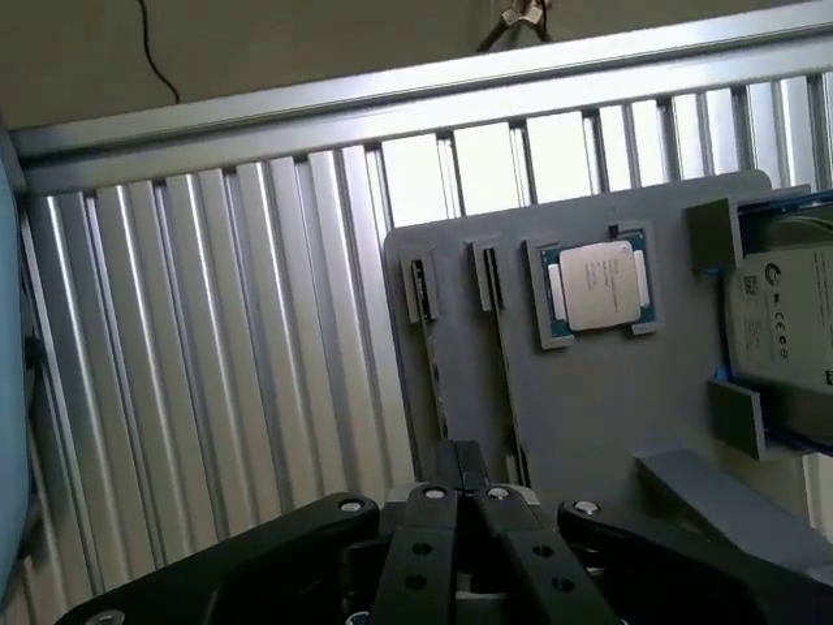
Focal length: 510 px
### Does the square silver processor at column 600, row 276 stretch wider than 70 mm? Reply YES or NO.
NO

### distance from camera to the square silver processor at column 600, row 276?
0.260 m

